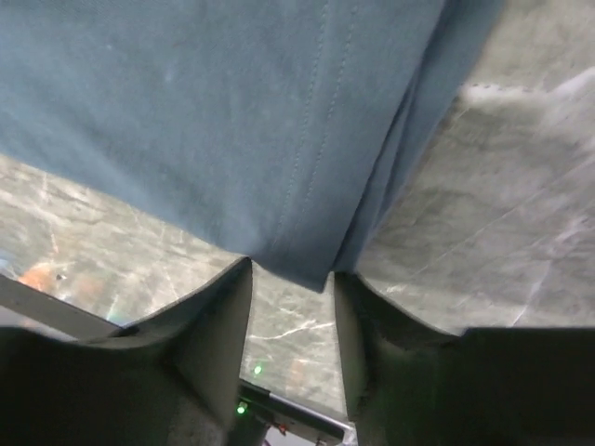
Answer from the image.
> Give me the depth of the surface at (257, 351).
10.4 inches
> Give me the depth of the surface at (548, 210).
3.9 inches
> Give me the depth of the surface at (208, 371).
3.2 inches
